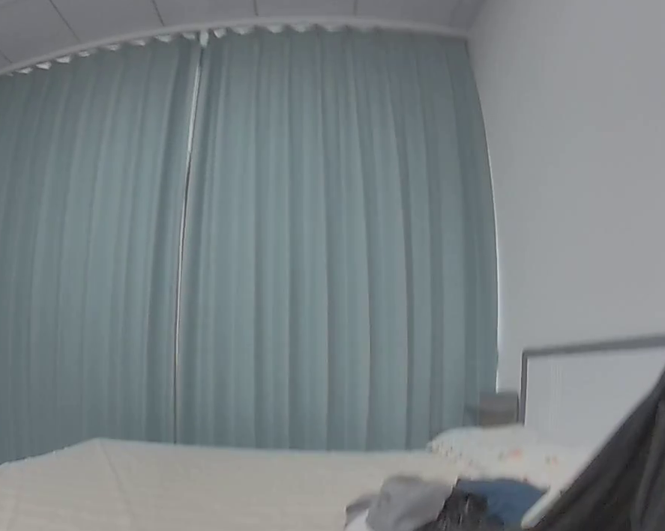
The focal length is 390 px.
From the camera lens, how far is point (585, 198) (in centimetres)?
138.8

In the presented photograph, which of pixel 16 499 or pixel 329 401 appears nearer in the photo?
pixel 16 499

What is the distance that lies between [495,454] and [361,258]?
3.979 ft

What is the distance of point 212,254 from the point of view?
6.560 feet

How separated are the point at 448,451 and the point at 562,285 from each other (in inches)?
31.98

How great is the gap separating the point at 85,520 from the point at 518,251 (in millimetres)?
2031

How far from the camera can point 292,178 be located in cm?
214.9

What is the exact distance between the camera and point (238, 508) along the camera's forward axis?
762mm

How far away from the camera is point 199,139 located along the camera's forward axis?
7.151 feet

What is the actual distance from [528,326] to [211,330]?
1.54m

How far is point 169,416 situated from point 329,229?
127.5 centimetres

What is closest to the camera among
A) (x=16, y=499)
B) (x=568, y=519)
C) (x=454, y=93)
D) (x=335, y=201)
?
(x=568, y=519)

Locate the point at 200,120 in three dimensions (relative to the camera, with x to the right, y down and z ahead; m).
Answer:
(-0.737, -0.869, 2.215)

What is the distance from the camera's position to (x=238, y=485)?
94.6cm

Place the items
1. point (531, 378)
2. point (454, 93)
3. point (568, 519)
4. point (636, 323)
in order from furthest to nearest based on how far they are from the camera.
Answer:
point (454, 93)
point (531, 378)
point (636, 323)
point (568, 519)

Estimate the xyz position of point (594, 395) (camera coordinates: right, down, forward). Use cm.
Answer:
(91.6, 39.0, 116.1)

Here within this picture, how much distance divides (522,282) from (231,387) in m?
1.52

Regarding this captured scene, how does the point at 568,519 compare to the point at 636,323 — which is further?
the point at 636,323

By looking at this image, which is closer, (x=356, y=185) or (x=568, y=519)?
(x=568, y=519)

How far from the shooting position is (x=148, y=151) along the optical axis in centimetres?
214.2

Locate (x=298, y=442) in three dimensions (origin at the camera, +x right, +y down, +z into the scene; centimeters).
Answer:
(-15.7, 86.3, 176.7)

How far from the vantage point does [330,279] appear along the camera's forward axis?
2011 millimetres

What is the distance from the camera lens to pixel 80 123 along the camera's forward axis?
2.19 m
